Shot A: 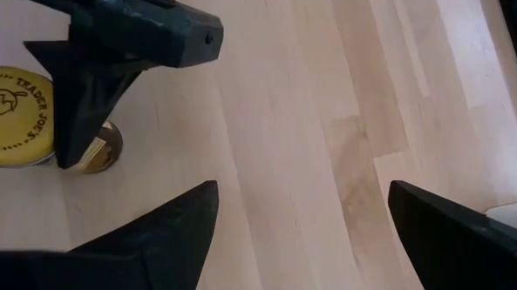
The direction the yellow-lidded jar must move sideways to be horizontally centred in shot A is right.
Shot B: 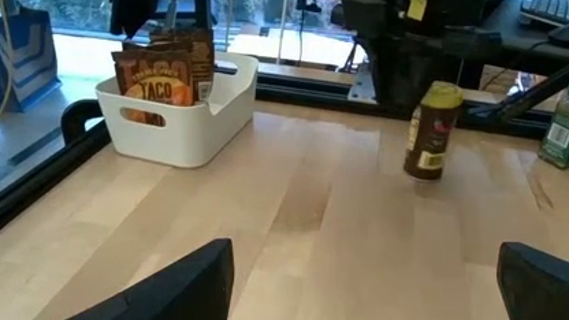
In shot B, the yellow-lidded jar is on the right.
